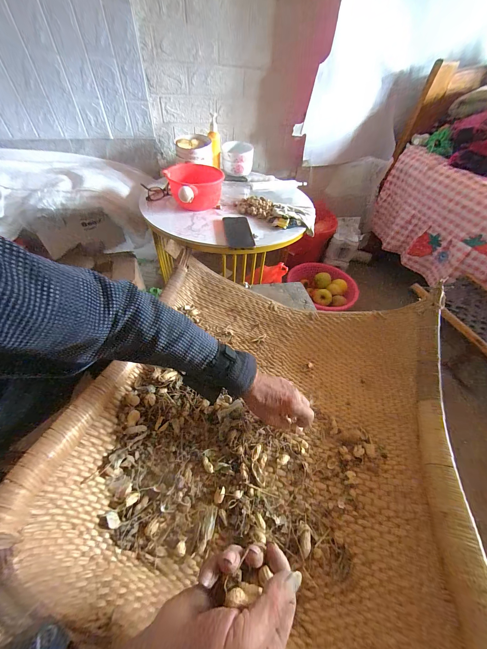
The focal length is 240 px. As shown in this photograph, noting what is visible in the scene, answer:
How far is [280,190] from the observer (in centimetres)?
91.6

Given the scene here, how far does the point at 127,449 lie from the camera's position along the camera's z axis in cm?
39.9

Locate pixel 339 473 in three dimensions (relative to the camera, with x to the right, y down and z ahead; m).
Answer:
(0.169, 0.260, 0.416)

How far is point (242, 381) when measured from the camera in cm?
37.3

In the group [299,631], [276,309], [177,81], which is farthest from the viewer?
[177,81]

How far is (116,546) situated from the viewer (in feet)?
1.07

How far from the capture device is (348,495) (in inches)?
15.58

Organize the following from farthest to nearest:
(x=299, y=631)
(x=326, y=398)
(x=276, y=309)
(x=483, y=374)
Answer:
(x=483, y=374), (x=276, y=309), (x=326, y=398), (x=299, y=631)

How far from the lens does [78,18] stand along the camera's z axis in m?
0.63

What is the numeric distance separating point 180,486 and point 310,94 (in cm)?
129.5

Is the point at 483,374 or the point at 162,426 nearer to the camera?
the point at 162,426

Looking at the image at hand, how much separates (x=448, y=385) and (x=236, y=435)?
1.01 m

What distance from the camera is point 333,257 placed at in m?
1.19

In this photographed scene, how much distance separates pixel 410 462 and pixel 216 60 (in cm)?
135.6

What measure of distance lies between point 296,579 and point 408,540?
9.82 inches

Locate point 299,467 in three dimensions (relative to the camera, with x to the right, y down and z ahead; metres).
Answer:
(0.097, 0.250, 0.414)

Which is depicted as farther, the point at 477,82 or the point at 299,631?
the point at 477,82

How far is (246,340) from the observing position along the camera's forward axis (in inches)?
23.27

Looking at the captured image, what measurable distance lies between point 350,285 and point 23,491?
1167 millimetres

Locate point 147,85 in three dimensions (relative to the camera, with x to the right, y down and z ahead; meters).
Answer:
(-0.321, -0.799, 0.796)

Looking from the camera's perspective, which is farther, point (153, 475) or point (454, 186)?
point (454, 186)

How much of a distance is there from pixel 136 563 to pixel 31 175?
3.827 ft

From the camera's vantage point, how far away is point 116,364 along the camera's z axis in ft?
1.48
